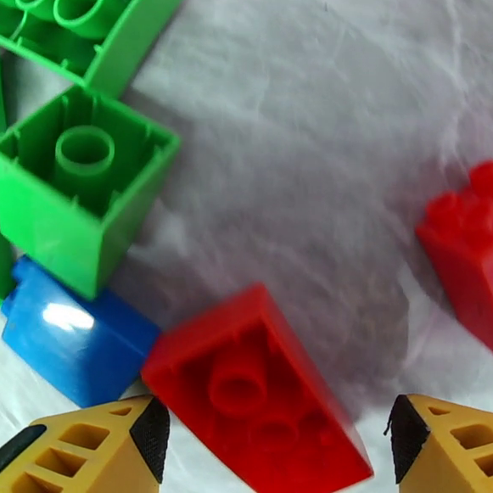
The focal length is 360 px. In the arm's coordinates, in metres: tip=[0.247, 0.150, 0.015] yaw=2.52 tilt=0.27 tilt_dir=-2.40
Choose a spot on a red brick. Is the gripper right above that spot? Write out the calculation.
Red brick: pixel (260, 397)
Going straight down, the gripper lands at: (284, 415)
Gap right in the image ≈ -0.006 m
Gap up in the image ≈ 0.017 m
Image right, in the arm's axes = (cos(yaw), sin(yaw)) = (cos(2.52), sin(2.52)) = (-0.813, 0.582)
Image up, in the arm's axes = (-sin(yaw), cos(yaw)) = (-0.582, -0.813)
Move = gap right × image right + gap up × image up = -0.006 × (-0.813, 0.582) + 0.017 × (-0.582, -0.813) = (-0.005, -0.017) m
New position = tip + move = (0.247, 0.150) + (-0.005, -0.017) = (0.242, 0.133) m
Distance to move = √((-0.005)² + (-0.017)²) = 0.018 m
Lined up (within 0.02 m)? 0.018 < 0.02, so yes
